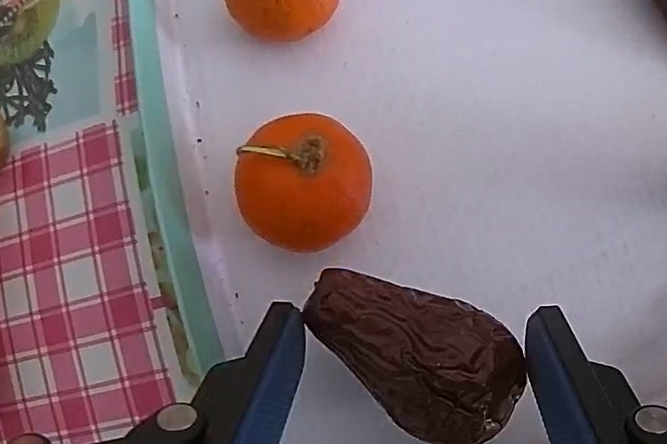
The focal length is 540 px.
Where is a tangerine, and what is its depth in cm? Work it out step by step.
Pixel: (300, 171)
Edge pixels: (302, 113), (302, 251)
Apparent size = 251 - 113 = 138 px
Physical size ≈ 3.5 cm
Distance from the camera = focal length × physical size / apparent size = 540 × 3.5 / 138 = 13.7 cm
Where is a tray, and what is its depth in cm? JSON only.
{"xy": [513, 85], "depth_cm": 17.7}
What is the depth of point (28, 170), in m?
0.149
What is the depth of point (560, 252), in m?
0.161
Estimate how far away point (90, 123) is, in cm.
15.7
